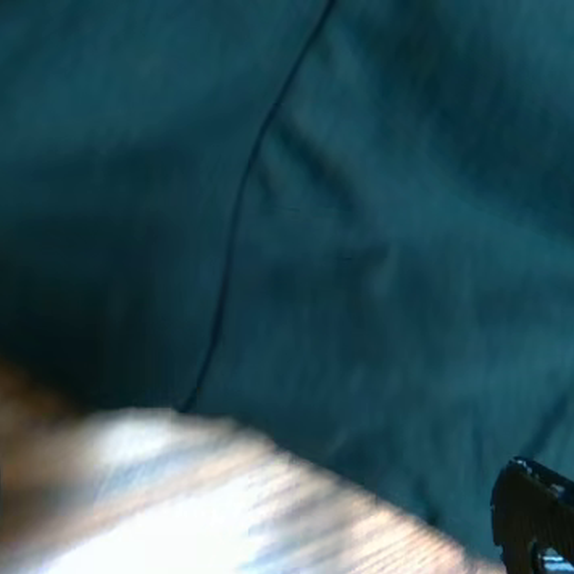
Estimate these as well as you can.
Find: distance between gripper tips and the dark fabric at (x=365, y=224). 7.9 cm
